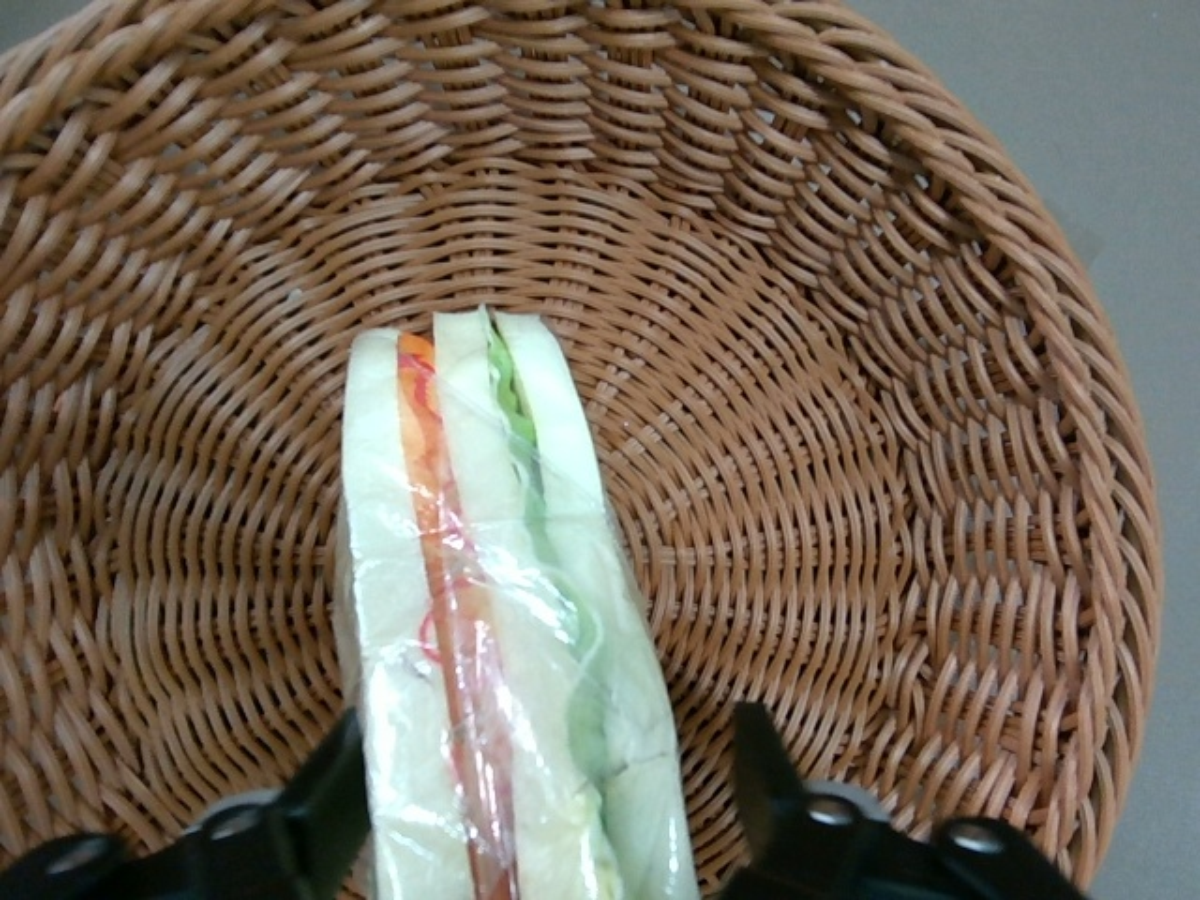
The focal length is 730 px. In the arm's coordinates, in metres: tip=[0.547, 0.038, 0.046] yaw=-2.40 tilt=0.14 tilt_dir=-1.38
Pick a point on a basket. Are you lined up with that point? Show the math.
Basket: pixel (831, 327)
Going straight down, the gripper lands at: (551, 693)
Error right in the picture: about 0.078 m
Error up in the picture: about 0.086 m
Picture right, in the arm's axes = (cos(yaw), sin(yaw)) = (cos(-2.40), sin(-2.40)) = (-0.737, -0.675)
Picture up, in the arm's axes = (-sin(yaw), cos(yaw)) = (0.675, -0.737)
Move = error right * picture right + error up * picture up = 0.078 * (-0.737, -0.675) + 0.086 * (0.675, -0.737) = (0.001, -0.116) m
Target = tip + move = (0.547, 0.038) + (0.001, -0.116) = (0.548, -0.078) m
Distance to move = sqrt(0.001^2 + (-0.116)^2) = 0.116 m
Lined up (within 0.02 m)? 0.116 >= 0.02, so no
